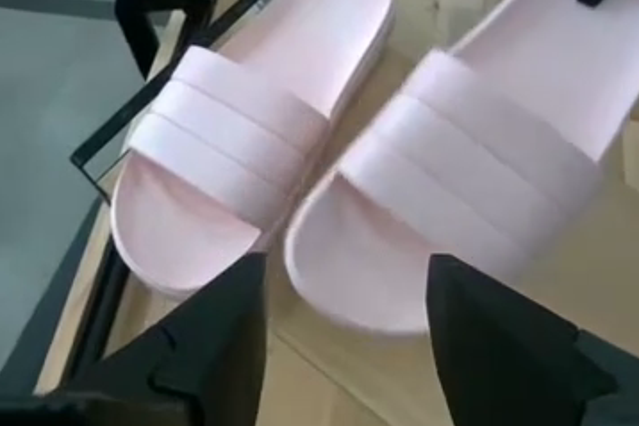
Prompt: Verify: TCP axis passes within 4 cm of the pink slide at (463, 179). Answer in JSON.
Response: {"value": false}

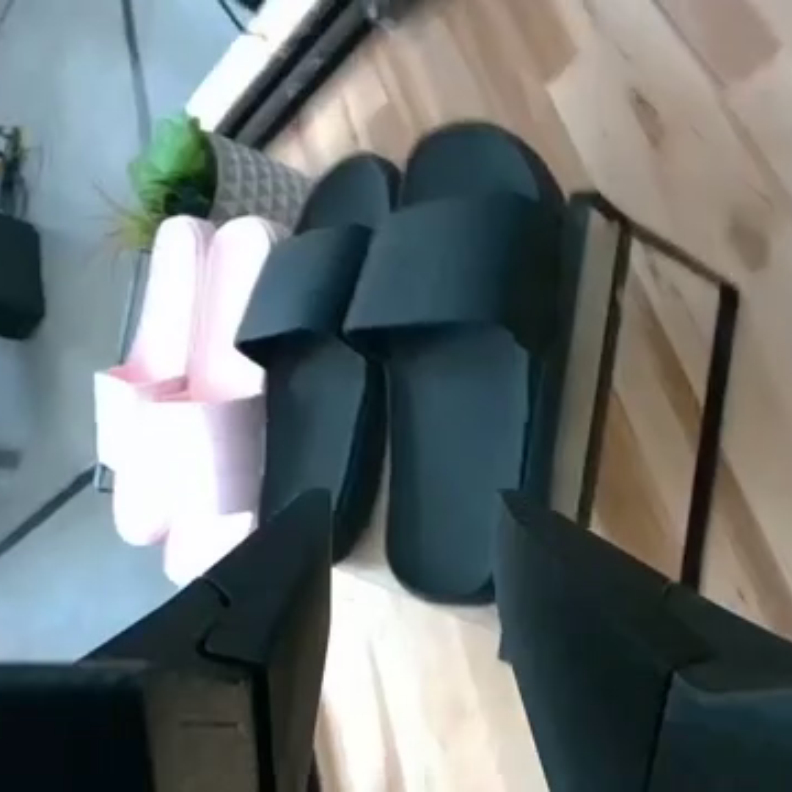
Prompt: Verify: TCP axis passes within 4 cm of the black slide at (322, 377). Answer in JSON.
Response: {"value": false}

